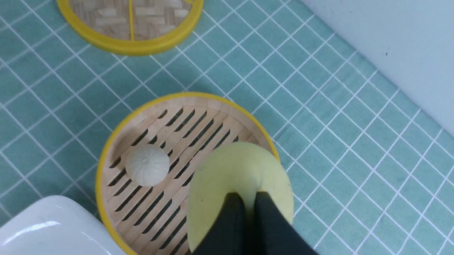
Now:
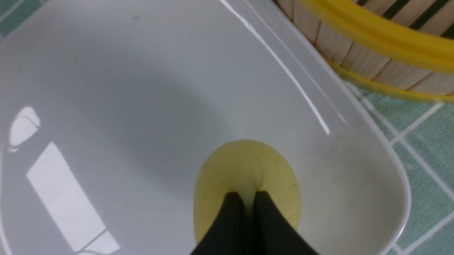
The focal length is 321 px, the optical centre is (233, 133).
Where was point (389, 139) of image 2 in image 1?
out of view
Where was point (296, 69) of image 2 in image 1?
out of view
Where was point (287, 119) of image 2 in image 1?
out of view
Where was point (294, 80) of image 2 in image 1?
out of view
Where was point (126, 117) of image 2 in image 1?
out of view
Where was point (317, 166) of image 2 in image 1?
out of view
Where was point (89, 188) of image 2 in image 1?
out of view
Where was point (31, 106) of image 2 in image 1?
out of view
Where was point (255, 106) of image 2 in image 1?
out of view
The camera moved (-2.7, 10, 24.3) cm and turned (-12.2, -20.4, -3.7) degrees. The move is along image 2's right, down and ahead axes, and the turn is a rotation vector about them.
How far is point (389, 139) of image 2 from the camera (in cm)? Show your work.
In image 1: out of view, so can't triangulate
Estimated depth ≈ 19.4 cm
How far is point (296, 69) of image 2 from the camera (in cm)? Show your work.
In image 1: out of view, so can't triangulate
Estimated depth ≈ 19.6 cm
